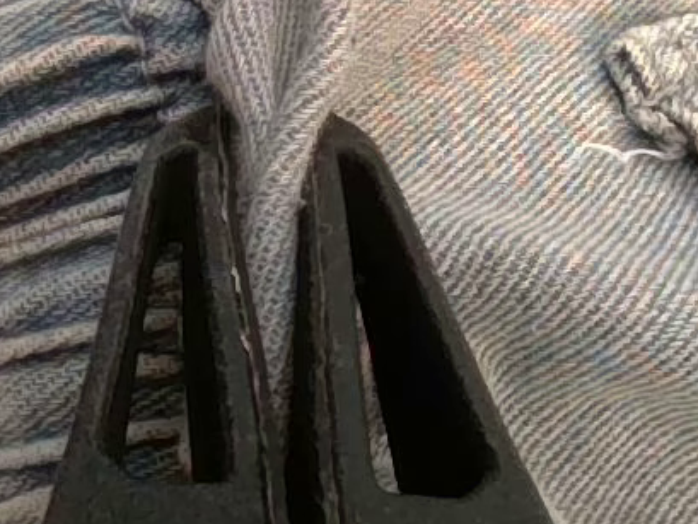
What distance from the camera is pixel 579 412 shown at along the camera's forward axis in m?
0.141

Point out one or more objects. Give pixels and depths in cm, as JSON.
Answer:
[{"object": "gathered waistband", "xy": [4, 186], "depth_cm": 12.7}, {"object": "shorts", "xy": [688, 234], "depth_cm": 14.7}]

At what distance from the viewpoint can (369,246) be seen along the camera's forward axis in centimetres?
11.7

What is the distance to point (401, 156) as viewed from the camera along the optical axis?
13.6 cm

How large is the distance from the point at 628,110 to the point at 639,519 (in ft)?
0.169

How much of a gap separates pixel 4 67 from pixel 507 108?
0.063 metres

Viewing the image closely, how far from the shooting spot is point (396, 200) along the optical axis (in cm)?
11.5

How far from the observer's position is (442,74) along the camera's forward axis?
0.458 feet

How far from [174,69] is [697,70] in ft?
0.233

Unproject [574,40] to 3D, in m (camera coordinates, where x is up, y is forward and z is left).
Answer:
(0.029, 0.151, -0.029)

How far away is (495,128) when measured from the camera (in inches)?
5.62

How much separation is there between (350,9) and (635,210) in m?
0.048

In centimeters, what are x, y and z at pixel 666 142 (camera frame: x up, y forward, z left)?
(1.6, 15.3, -4.1)

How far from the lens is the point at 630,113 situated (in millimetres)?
152

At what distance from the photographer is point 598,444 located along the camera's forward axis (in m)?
0.142
